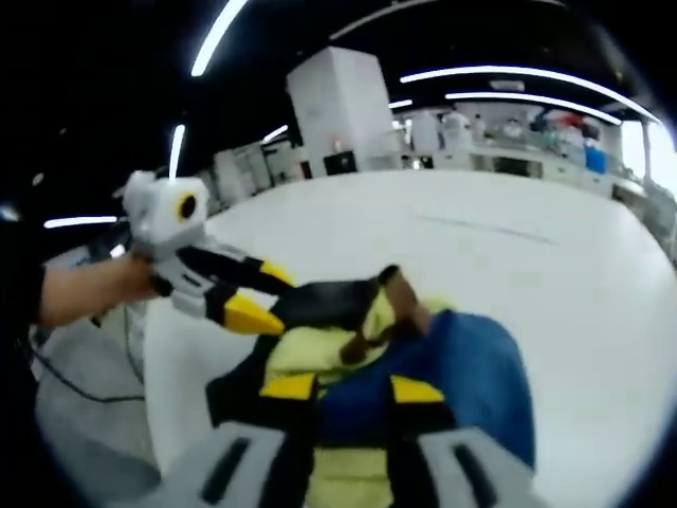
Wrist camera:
What's the z-distance of the garment located at column 317, row 355 from the camera in inches? Looks like 5.4 in.
In this picture, how far from the camera is the surface at column 281, row 238 in inches? Roughly 20.3 in.
The brown strap located at column 400, row 291 vs the surface at column 259, row 161, which is nearer the lens? The brown strap located at column 400, row 291 is nearer.
In terms of distance from the camera, does the surface at column 449, row 171 exceed the surface at column 272, row 155? No.
please estimate depth for the surface at column 497, row 126
Answer in inches. It's 154.5 in away.
does the surface at column 534, row 304 sit closer to the lens than the surface at column 277, row 161 does Yes.
